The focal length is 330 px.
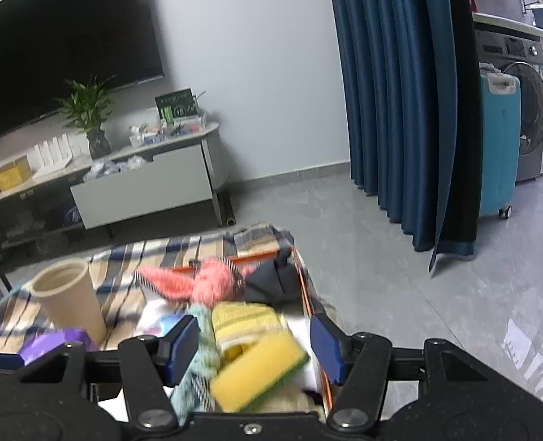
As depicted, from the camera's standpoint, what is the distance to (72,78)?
142.6 cm

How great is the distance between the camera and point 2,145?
1514 mm

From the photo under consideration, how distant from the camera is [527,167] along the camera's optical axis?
1.459 m

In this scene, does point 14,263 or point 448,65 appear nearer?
point 448,65

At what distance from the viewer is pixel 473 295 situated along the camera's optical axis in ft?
2.882

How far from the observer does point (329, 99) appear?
1.797m

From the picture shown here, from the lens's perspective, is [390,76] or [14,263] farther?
[14,263]

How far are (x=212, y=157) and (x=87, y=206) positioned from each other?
0.611 m

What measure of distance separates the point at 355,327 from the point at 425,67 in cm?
82.2

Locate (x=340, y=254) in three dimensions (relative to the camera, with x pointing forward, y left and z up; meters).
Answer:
(1.221, -0.257, -0.125)

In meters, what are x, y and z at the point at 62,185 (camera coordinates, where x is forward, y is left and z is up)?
(1.430, 1.043, 0.191)

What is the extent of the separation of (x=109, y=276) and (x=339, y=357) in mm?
555

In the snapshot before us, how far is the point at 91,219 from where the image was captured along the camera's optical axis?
1.362 m

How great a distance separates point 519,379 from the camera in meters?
0.578

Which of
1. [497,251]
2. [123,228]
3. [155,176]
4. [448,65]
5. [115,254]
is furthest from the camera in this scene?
[123,228]

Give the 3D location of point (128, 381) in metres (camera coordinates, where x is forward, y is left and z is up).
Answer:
(0.064, 0.032, -0.037)

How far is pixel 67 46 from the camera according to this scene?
4.422 ft

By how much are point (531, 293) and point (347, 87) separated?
4.221ft

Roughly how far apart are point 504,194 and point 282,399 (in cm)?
137.6

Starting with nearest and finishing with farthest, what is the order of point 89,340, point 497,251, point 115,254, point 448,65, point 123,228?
point 89,340
point 115,254
point 448,65
point 497,251
point 123,228

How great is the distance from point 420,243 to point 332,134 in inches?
38.32

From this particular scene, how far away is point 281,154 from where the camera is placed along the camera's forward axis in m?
1.897

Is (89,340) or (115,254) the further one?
(115,254)
